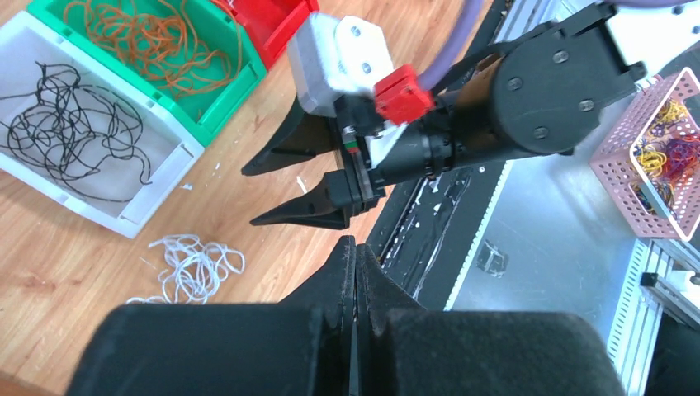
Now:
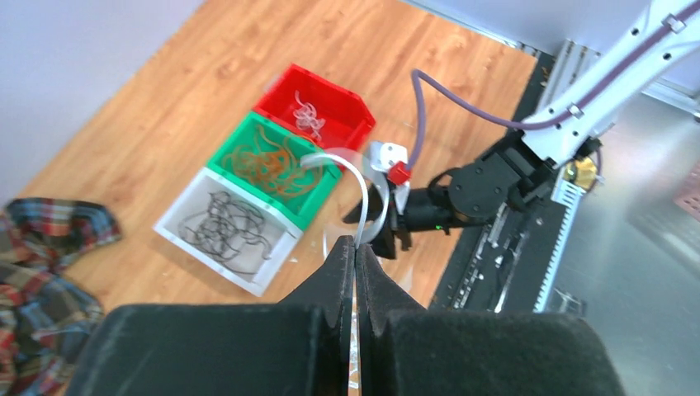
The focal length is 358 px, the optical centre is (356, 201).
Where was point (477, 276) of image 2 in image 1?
[413, 224]
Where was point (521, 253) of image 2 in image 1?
[459, 201]
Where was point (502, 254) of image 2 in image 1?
[441, 201]
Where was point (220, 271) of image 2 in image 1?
[62, 199]
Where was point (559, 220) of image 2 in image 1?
[499, 170]
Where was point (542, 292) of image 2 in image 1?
[473, 245]
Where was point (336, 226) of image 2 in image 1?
[252, 147]
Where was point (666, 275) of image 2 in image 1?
[571, 233]
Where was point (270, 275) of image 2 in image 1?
[150, 208]
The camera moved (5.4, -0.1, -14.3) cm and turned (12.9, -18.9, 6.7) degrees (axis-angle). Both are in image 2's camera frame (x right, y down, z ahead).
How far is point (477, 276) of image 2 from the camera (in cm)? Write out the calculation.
Match in image 1: (413, 224)
Lens distortion: small
Without the rotation = (413, 224) rotated by (-12.9, 18.9, -6.7) degrees = (560, 300)
Parallax in x = 560 − 477 = 83 px
Pixels from centre = 560 − 356 = 204 px
Depth = (focal length × move right − pixels from centre × move ahead) / parallax = (358 × 5.4 − 204 × (-14.3)) / 83 = (1933.2 − (-2917.2)) / 83 = 4850.4 / 83 = 58.4 cm
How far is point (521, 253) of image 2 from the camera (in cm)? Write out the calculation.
Match in image 1: (459, 201)
Lens distortion: small
Without the rotation = (459, 201) rotated by (-12.9, 18.9, -6.7) degrees = (615, 268)
Parallax in x = 615 − 521 = 94 px
Pixels from centre = 615 − 356 = 259 px
Depth = (focal length × move right − pixels from centre × move ahead) / parallax = (358 × 5.4 − 259 × (-14.3)) / 94 = (1933.2 − (-3703.7)) / 94 = 5636.9 / 94 = 60.0 cm
